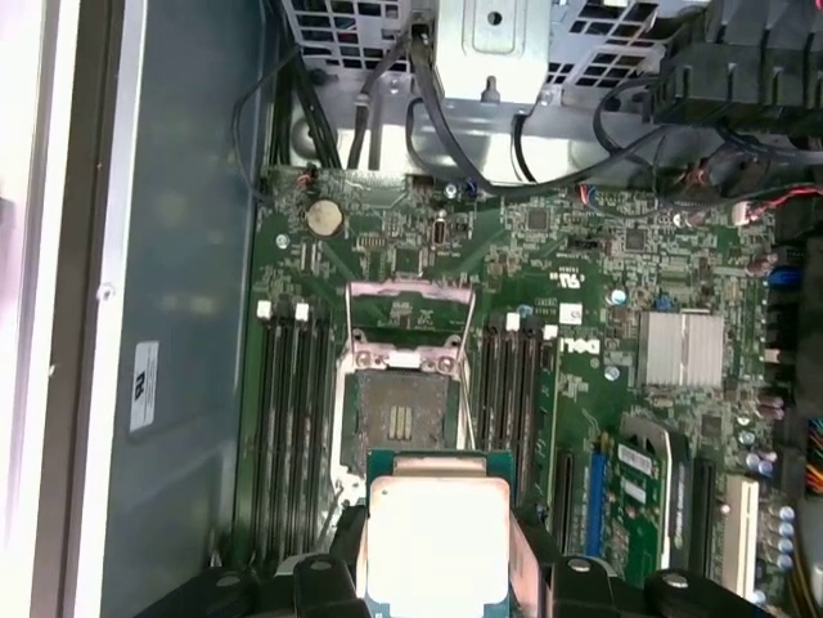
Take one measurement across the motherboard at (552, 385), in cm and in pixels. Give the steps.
Actual size ≈ 30.5 cm
Opposite edges: (244, 362), (773, 402)
Size in the image = √((773 - 244)² + (402 - 362)²) = 531 px
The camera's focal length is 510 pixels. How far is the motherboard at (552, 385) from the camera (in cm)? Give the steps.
Distance = focal length × actual size / size in the image = 510 × 30.5 / 531 = 29.3 cm
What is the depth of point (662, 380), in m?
0.286
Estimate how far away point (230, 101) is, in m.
0.247
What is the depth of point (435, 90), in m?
0.224
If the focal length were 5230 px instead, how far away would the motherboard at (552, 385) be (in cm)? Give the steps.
Distance = focal length × actual size / size in the image = 5230 × 30.5 / 531 = 300.4 cm
